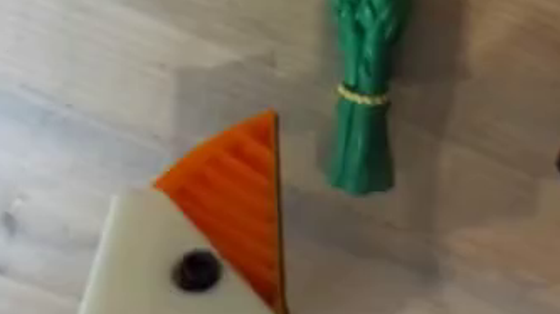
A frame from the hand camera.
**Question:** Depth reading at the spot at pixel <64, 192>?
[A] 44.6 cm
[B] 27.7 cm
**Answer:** [B] 27.7 cm

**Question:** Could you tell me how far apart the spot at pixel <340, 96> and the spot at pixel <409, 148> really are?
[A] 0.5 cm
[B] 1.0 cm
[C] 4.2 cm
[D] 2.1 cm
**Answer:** [C] 4.2 cm

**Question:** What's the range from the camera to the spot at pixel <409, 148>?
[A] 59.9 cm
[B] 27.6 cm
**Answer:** [B] 27.6 cm

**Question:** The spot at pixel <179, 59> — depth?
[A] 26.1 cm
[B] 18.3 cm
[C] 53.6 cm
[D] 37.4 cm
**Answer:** [A] 26.1 cm

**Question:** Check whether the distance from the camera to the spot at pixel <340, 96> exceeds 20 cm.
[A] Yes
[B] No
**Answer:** [A] Yes

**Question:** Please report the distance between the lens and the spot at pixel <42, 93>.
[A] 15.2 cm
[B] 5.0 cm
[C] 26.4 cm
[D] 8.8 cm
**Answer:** [C] 26.4 cm

